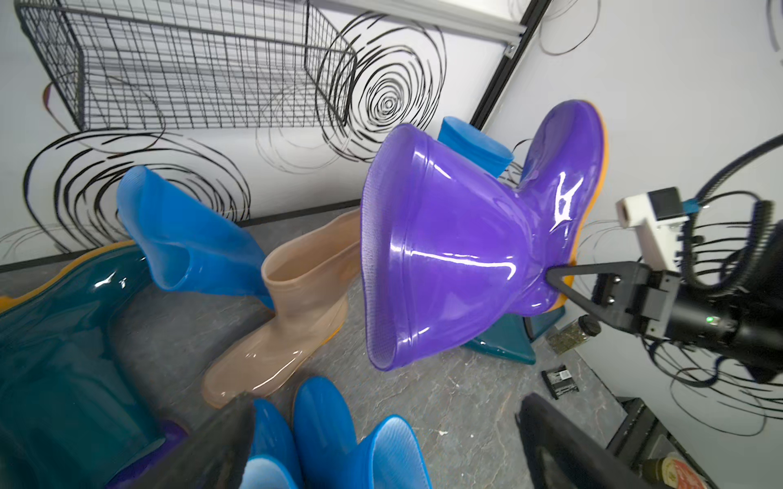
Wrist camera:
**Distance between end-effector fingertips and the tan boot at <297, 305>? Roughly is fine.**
approximately 9 in

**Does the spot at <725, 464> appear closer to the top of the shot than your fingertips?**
no

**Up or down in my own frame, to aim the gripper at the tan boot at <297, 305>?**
down

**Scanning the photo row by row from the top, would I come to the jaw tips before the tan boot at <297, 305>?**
no

